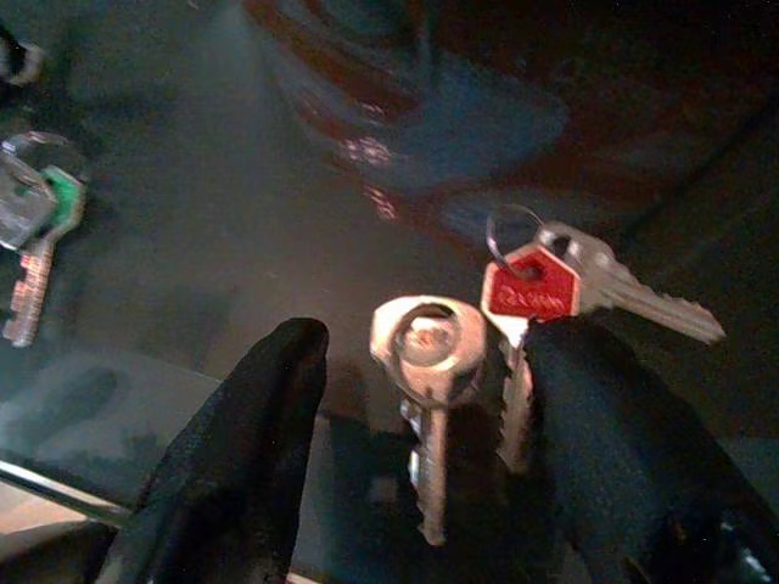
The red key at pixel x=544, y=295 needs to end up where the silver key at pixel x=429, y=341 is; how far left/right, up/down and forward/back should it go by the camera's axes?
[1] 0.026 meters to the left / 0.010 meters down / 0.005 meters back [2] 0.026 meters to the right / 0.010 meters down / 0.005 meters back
[1] 0.026 meters to the left / 0.010 meters down / 0.005 meters back
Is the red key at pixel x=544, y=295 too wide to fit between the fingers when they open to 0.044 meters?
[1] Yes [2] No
[2] No
